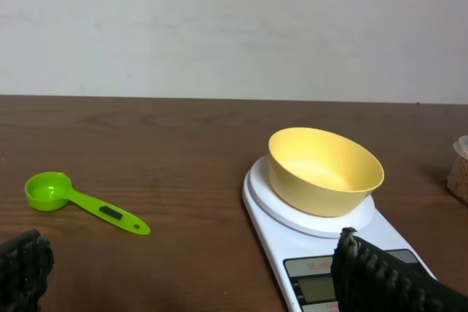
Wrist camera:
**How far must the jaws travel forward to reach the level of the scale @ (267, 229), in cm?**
16 cm.

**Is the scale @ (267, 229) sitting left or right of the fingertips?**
Right.

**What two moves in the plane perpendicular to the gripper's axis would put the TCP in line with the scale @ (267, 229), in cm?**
7 cm right, then 13 cm down.

